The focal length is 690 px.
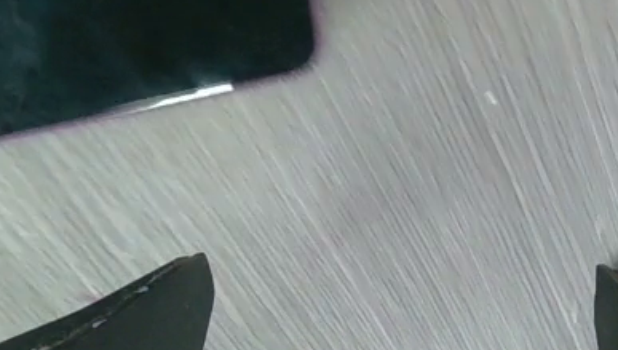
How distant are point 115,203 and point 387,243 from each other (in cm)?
11.1

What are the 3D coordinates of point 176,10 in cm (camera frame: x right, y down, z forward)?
(-4.3, -5.4, 23.9)

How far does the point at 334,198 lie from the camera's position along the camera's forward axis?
0.286 m

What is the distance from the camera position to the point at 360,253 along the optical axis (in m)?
0.297

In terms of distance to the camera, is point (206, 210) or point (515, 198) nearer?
point (206, 210)

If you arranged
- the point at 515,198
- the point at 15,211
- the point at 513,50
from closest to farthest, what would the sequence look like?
the point at 15,211 < the point at 513,50 < the point at 515,198

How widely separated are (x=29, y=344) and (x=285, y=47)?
16.8 centimetres

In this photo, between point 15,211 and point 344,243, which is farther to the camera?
point 344,243

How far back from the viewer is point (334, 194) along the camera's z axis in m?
0.285

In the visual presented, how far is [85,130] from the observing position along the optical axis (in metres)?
0.254

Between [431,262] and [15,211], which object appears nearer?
[15,211]

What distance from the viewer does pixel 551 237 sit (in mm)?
319

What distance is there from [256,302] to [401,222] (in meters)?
0.070

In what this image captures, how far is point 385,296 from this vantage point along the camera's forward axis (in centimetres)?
30.8

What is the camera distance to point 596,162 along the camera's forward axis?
1.015ft

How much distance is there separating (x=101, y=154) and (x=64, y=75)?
1.27 inches

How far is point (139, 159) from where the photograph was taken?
0.262 meters

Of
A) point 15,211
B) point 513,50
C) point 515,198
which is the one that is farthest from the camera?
point 515,198

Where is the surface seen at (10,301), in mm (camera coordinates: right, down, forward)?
(-108, 47, 270)

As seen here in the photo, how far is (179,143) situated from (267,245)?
55 millimetres

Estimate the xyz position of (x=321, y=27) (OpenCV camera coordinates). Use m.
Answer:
(0.006, -0.054, 0.259)

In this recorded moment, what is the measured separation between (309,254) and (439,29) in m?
0.107

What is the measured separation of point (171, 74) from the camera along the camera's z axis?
0.807 ft
